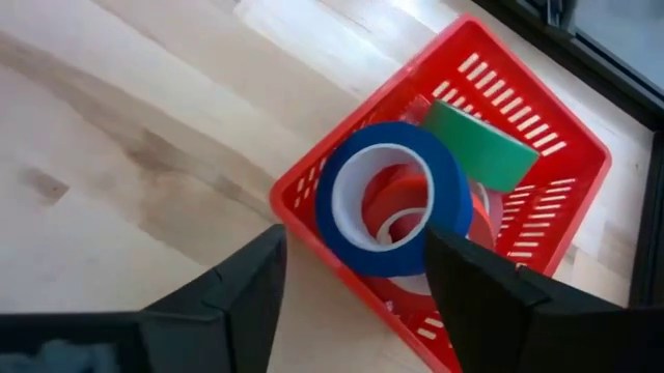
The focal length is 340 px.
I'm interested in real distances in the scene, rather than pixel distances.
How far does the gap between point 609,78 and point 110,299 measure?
0.362 meters

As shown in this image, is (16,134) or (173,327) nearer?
(173,327)

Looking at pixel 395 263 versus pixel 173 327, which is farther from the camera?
pixel 395 263

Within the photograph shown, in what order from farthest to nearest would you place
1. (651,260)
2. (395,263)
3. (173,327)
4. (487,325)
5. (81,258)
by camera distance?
(651,260), (81,258), (395,263), (487,325), (173,327)

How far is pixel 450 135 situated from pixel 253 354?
132mm

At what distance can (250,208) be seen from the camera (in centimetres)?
17.7

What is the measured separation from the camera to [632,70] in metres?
0.261

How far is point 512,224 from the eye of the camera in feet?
0.624

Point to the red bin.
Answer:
(529,136)

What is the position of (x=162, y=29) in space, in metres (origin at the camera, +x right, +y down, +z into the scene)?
(-0.096, -0.089, 0.191)

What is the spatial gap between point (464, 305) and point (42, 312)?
17.0 cm

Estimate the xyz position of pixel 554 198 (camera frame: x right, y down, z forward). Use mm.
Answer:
(121, 7, 180)

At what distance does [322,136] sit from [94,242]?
0.413ft

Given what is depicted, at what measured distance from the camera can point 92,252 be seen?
6.05 inches

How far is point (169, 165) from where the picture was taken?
17.3 centimetres

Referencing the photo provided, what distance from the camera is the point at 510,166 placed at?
0.161 m

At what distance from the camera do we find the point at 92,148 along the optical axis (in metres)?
0.165

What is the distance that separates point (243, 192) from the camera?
178mm
